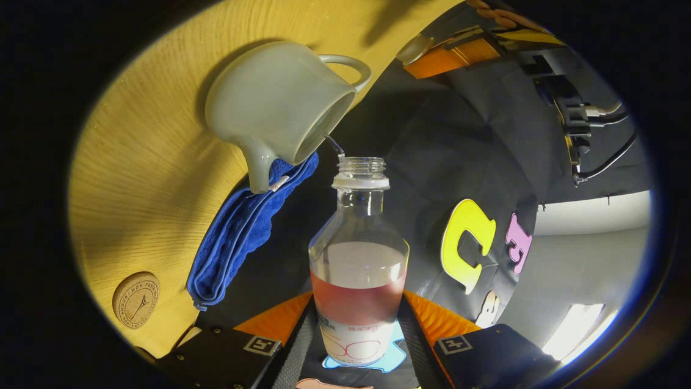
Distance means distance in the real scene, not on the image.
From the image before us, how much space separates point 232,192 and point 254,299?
341 mm

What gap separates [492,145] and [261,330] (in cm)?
111.6

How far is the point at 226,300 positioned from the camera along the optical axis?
35.2 cm

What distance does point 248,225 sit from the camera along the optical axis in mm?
218

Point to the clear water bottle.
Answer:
(359, 253)

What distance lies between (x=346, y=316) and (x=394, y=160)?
1.750 ft

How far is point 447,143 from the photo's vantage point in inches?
26.04

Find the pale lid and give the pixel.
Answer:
[414,47]

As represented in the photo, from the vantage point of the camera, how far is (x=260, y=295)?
0.38 m

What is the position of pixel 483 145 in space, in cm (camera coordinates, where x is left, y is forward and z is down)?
(-64.2, 74.3, -28.2)

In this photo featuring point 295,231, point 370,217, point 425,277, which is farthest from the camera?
point 425,277

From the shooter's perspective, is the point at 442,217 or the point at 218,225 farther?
the point at 442,217

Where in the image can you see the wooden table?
(143, 167)

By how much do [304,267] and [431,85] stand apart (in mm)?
930

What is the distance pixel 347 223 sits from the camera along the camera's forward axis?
0.330 feet

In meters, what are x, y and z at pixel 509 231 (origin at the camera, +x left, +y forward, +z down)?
(-0.848, 0.746, 0.200)

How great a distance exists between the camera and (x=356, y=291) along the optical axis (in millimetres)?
85

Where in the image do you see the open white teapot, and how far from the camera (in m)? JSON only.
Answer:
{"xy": [277, 106], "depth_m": 0.076}

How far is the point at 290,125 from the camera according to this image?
0.08 meters

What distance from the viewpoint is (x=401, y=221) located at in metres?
0.52

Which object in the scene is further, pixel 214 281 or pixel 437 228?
pixel 437 228
